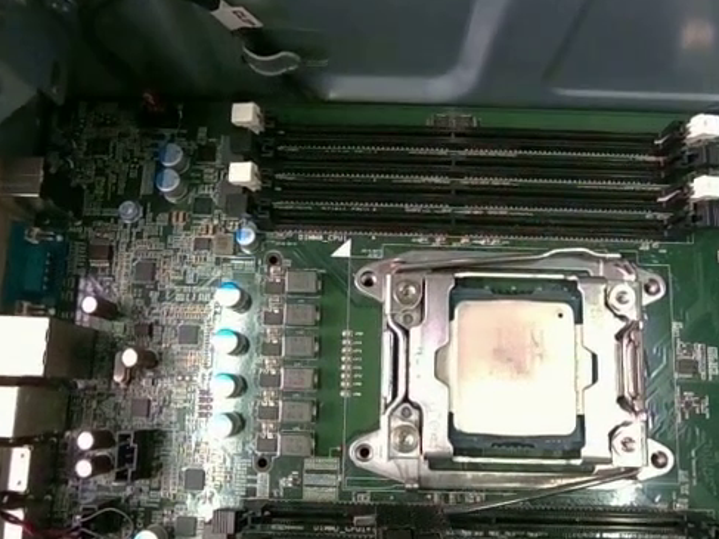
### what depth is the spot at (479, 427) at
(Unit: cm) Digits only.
17.7

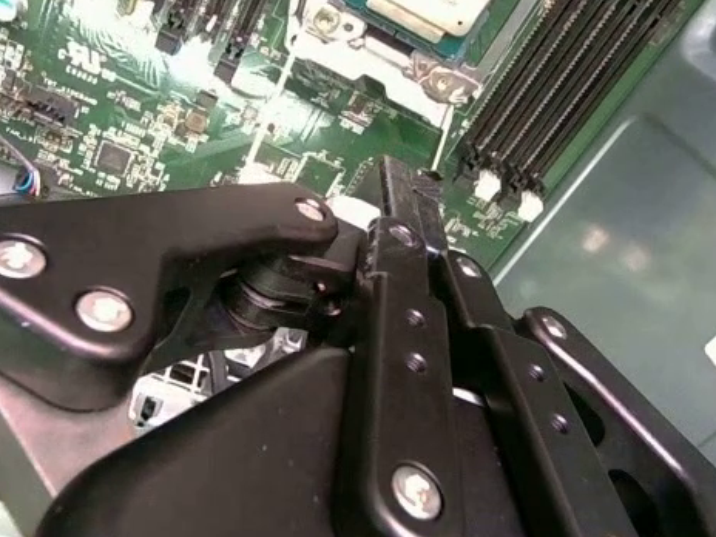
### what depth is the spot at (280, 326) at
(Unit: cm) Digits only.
11.3

